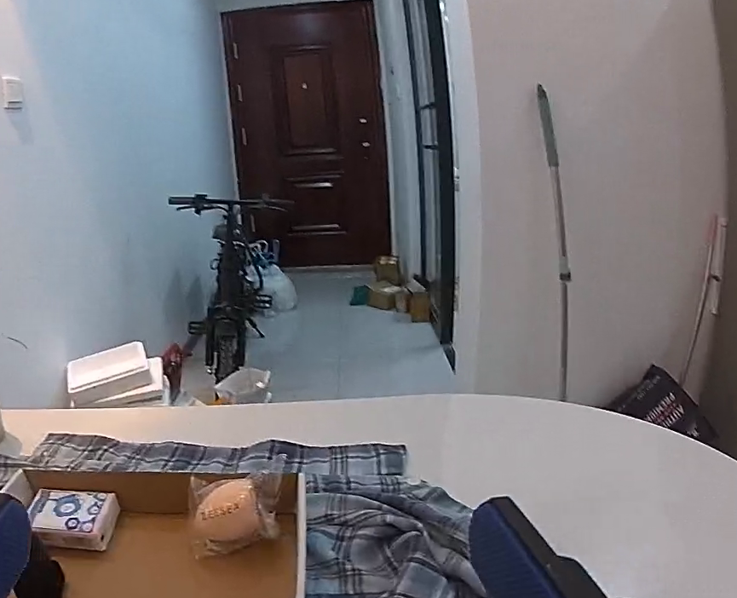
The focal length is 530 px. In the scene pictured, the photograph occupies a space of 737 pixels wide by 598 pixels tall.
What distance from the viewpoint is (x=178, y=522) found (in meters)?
0.357

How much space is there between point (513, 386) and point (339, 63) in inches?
124.29

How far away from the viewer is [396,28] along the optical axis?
3093 mm

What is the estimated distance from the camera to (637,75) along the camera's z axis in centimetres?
140.0

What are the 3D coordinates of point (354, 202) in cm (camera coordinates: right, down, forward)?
(-10.0, -77.7, 418.9)

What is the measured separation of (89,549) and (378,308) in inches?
118.64

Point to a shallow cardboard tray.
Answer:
(297,587)

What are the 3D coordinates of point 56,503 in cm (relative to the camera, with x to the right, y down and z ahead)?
(-23.6, 15.9, 33.0)

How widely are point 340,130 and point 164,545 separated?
13.093 feet

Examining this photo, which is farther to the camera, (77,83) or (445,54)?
(445,54)

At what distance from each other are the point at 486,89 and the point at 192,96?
6.986 ft

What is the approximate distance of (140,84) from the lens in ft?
6.747

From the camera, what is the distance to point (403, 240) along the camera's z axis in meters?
3.779

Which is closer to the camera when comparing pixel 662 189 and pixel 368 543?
pixel 368 543

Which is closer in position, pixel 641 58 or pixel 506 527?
pixel 506 527

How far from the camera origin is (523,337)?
62.92 inches

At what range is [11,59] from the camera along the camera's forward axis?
108.8cm

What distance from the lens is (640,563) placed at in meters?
0.327
